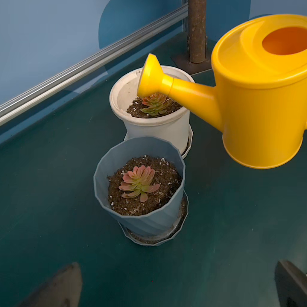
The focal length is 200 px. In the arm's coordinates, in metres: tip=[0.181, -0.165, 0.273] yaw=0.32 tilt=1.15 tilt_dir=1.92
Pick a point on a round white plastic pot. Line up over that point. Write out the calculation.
Round white plastic pot: pixel (158, 130)
Where the gripper would land: (188, 304)
Gap right in the picture ≈ -0.044 m
Gap up in the picture ≈ 0.229 m
Picture right, in the arm's axes = (cos(yaw), sin(yaw)) = (cos(0.32), sin(0.32)) = (0.949, 0.315)
Picture up, in the arm's axes = (-sin(yaw), cos(yaw)) = (-0.315, 0.949)
Move = gap right · picture right + gap up · picture up = -0.044 · (0.949, 0.315) + 0.229 · (-0.315, 0.949) = (-0.114, 0.203) m
Target = tip + move = (0.181, -0.165) + (-0.114, 0.203) = (0.067, 0.038) m
Length of the move = √((-0.114)² + 0.203²) = 0.233 m
Lined up before moving (within 0.02 m)? 0.233 ≥ 0.02, so no
